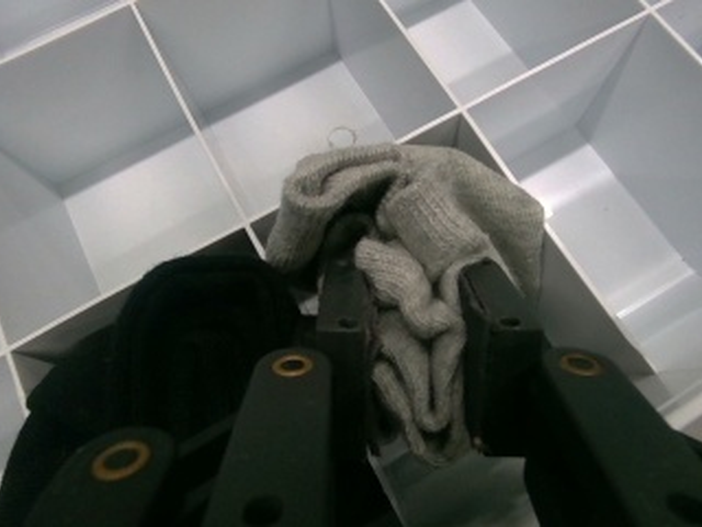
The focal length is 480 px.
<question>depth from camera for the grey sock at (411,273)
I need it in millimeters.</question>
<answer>86 millimeters.</answer>
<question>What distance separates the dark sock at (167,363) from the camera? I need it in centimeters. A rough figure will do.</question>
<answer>9 centimeters.</answer>
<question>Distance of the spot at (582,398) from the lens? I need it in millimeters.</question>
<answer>61 millimeters.</answer>
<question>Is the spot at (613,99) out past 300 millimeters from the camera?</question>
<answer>No.</answer>
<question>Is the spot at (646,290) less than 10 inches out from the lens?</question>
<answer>Yes.</answer>
